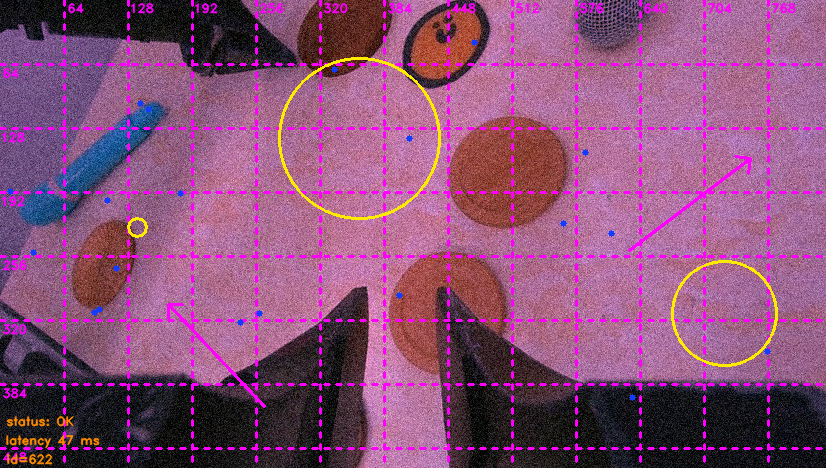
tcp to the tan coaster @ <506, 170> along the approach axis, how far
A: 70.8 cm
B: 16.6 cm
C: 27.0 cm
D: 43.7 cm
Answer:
B
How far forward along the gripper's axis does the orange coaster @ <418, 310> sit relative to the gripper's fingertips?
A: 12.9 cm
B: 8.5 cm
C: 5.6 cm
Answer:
B
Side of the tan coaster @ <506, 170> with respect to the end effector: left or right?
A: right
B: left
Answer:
A
